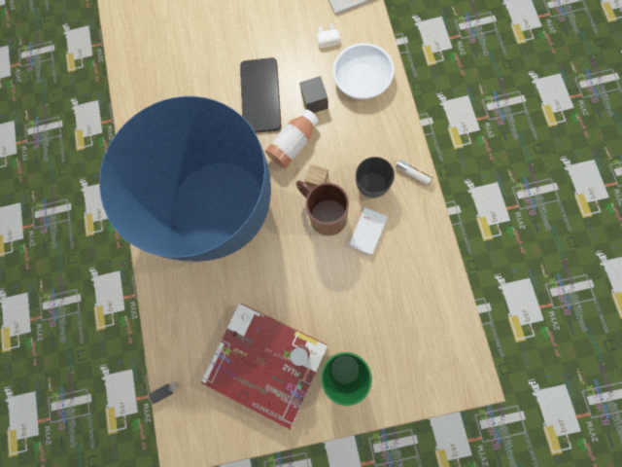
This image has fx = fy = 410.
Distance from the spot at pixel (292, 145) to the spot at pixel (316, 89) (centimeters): 11.4
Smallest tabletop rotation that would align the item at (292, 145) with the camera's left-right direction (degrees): 52
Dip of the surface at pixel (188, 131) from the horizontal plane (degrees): 80
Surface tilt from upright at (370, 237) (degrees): 90
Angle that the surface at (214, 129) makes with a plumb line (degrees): 10
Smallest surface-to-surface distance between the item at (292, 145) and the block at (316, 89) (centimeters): 0.6
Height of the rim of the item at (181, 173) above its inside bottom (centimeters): 17.5
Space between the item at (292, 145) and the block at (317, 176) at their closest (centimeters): 3.3
